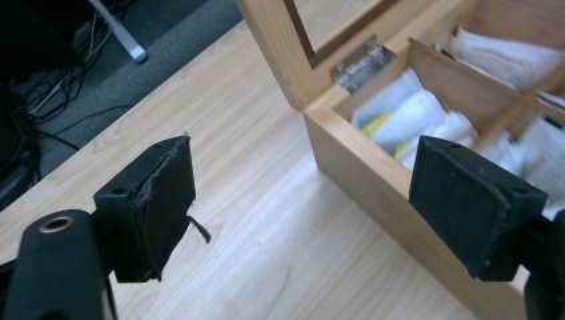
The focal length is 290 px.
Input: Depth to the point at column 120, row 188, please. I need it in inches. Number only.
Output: 2.4
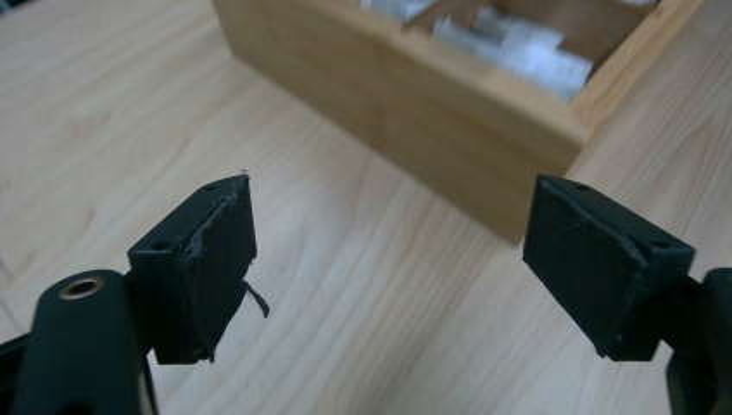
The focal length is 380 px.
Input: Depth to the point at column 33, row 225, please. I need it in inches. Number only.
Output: 7.8
